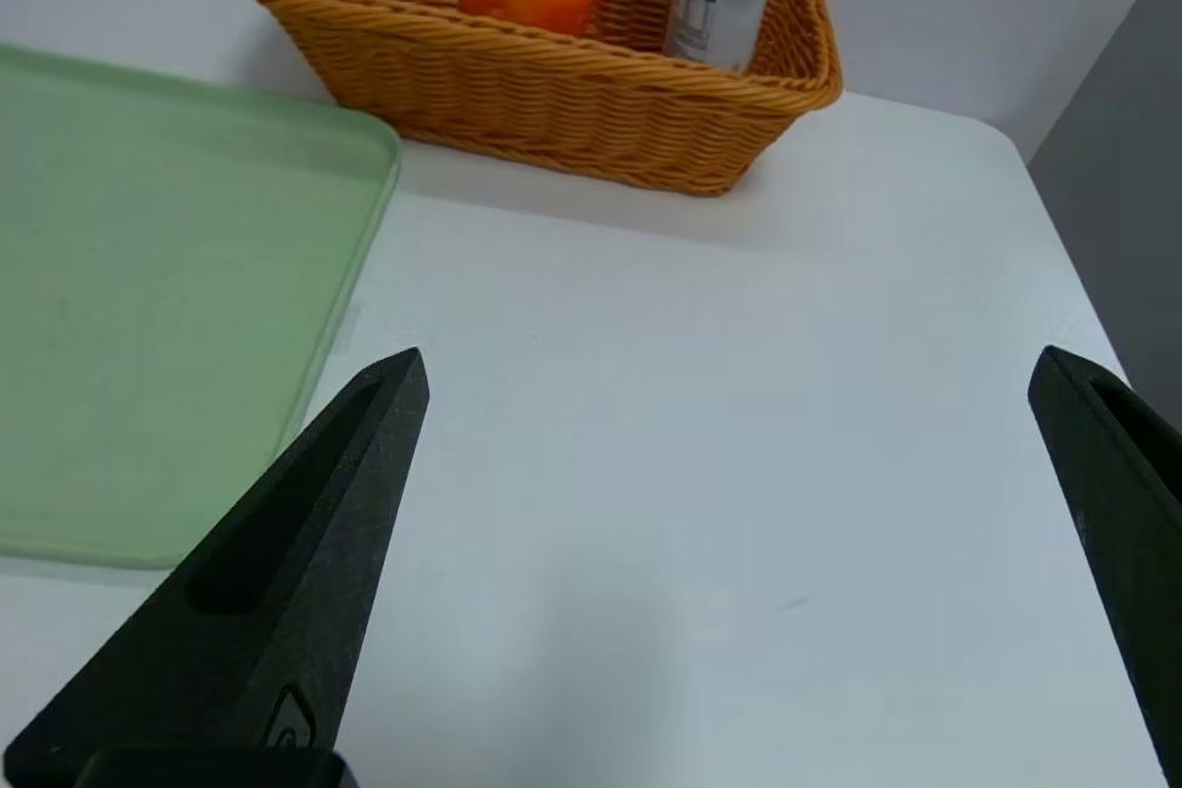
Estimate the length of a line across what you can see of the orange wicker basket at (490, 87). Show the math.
Actual size ≈ 26.0 cm
Edges: (322, 79), (841, 79)
Size in the image = 841 - 322 = 519 px
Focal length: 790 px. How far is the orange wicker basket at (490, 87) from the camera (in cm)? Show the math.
Depth = focal length * actual size / size in the image = 790 * 26.0 / 519 = 39.6 cm
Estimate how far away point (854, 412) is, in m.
0.371
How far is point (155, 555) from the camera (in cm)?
26.0
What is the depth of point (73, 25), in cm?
43.7
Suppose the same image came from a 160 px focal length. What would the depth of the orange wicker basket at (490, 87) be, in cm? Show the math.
Depth = focal length * actual size / size in the image = 160 * 26.0 / 519 = 8.0 cm
